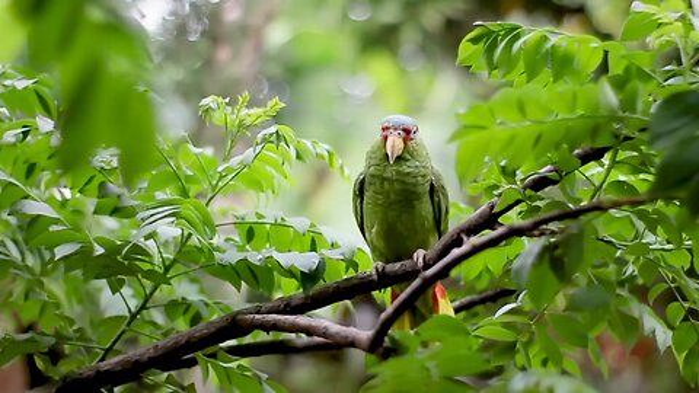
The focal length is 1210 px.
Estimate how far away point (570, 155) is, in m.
1.027
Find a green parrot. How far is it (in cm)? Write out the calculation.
Pixel: (402, 208)
Edges: (389, 117), (418, 323)
Size in pixels = sqrt((418 - 389)**2 + (323 - 117)**2) = 208 px
Actual size ~ 25.0 cm
Distance from the camera = focal length * actual size / size in pixels = 1210 * 25.0 / 208 = 145.4 cm
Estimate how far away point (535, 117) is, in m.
0.916
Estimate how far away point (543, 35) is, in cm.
106.7
